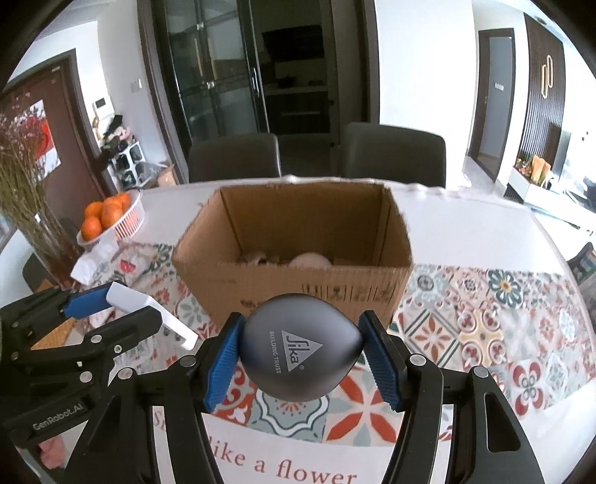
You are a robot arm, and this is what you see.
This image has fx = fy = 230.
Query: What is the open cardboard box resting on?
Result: The cardboard box is on the table.
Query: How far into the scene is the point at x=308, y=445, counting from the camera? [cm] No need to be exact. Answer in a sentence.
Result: The depth is 20 cm.
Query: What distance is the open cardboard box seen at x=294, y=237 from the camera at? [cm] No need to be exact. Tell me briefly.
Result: Roughly 36 cm from the viewpoint.
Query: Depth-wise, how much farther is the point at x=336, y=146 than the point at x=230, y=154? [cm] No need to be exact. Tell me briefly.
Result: Something like 88 cm.
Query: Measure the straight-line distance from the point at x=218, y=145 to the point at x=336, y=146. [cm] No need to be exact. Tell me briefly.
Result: 112 cm or so.
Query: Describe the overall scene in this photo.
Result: A robot gripper with blue pads holds a dark grey, rounded object with a white triangular logo above a dining table. An open cardboard box sits on the table, which has a patterned, tile-style covering, and dark chairs stand behind it. The room around it has white walls, a brown door and a dark-framed glass door.
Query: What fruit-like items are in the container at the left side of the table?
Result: Oranges
